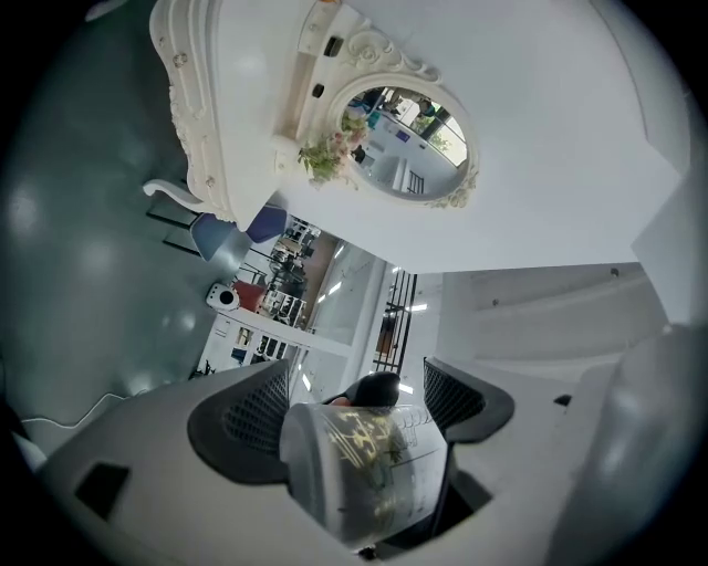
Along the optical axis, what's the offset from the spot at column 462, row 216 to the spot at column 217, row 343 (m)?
~1.86 meters
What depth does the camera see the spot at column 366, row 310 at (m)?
~3.16 meters
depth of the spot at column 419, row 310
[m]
~4.67 meters
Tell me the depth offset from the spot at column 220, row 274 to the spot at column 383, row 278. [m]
~1.46 meters
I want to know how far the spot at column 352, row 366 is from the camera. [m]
~2.74 meters
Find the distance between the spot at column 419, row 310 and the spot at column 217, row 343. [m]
~5.02 meters
